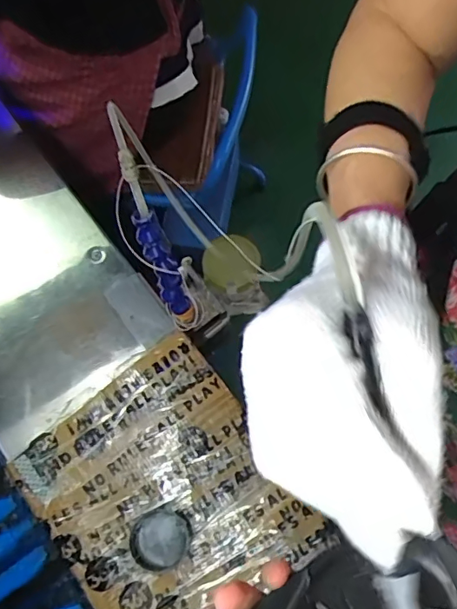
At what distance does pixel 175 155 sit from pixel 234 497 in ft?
2.13

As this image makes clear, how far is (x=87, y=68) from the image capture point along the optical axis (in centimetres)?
76.7

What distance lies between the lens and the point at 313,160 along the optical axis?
4.990 feet

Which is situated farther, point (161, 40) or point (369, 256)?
point (161, 40)

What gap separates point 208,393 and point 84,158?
51.8 centimetres

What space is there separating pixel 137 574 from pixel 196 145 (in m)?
0.75

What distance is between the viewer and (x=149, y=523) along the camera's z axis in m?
0.52

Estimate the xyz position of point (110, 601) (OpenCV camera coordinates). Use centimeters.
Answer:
(-12.0, 30.3, 49.9)

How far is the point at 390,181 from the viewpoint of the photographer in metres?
0.29

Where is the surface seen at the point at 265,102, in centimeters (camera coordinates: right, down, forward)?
(9.1, -48.7, 126.5)

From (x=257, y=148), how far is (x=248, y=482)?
1.06 meters

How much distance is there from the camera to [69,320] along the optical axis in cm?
60.6

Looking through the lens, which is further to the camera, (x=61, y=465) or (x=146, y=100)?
(x=146, y=100)

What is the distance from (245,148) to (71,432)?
1.00 meters

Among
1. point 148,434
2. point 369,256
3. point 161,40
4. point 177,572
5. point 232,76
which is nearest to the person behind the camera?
point 369,256

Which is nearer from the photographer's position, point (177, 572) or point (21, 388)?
point (177, 572)

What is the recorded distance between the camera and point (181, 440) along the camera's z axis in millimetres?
554

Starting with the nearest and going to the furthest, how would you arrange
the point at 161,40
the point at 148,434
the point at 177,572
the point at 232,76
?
the point at 177,572 < the point at 148,434 < the point at 161,40 < the point at 232,76

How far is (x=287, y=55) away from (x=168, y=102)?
49.2 cm

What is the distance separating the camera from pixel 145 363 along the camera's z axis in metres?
0.59

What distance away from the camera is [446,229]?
381mm

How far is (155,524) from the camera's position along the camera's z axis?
20.39 inches

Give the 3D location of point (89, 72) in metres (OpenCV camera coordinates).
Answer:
(-0.200, -0.333, 0.774)
